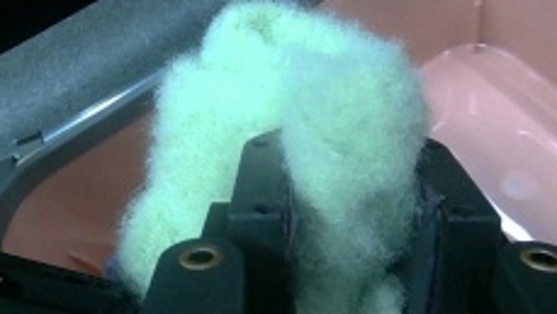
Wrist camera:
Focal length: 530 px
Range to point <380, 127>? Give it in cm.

Around 8.2 centimetres.

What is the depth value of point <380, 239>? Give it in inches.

Roughly 3.4 inches from the viewpoint.

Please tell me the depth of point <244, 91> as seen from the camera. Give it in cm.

Approximately 9.2 centimetres.

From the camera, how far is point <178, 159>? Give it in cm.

Looks like 9.2 centimetres.

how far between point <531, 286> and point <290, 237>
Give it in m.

Close to 0.033 metres.

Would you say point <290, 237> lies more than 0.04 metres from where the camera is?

yes

